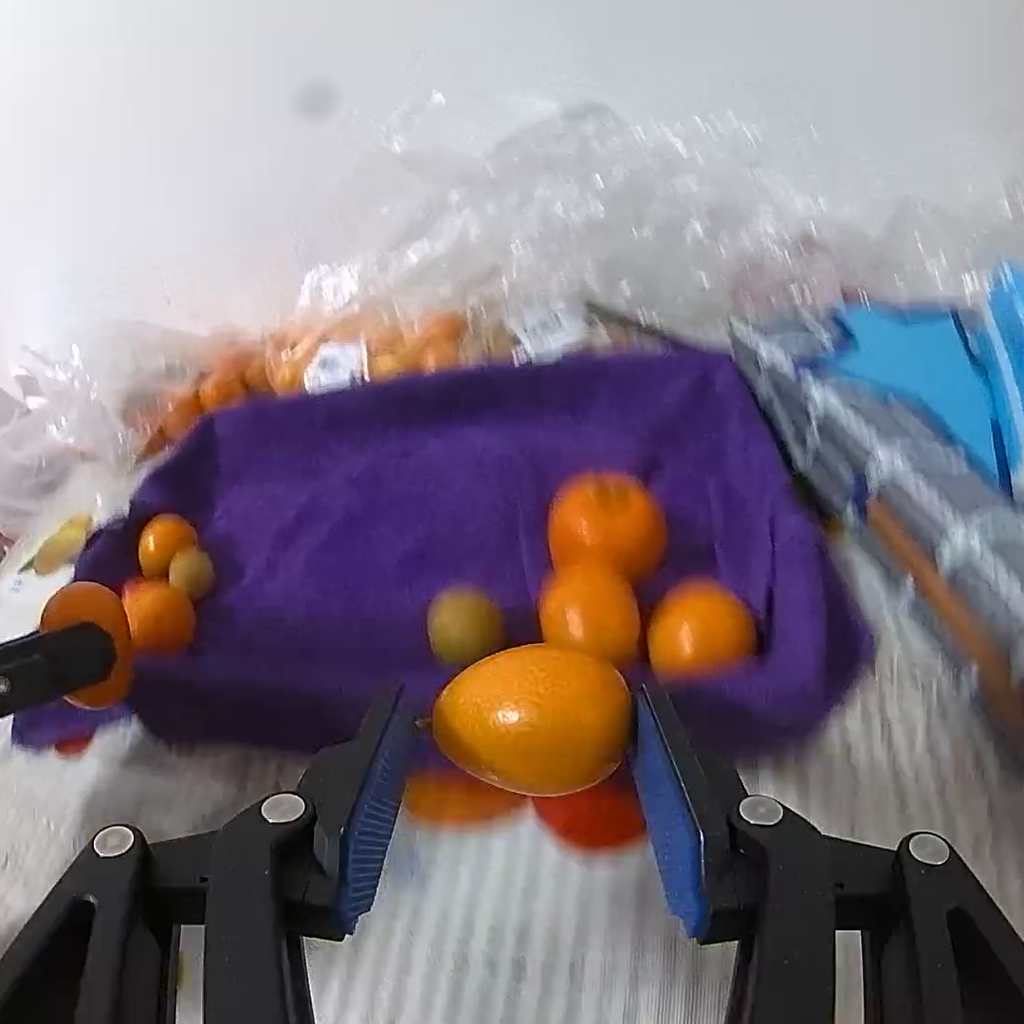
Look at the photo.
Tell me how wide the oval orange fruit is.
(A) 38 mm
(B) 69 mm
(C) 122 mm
A
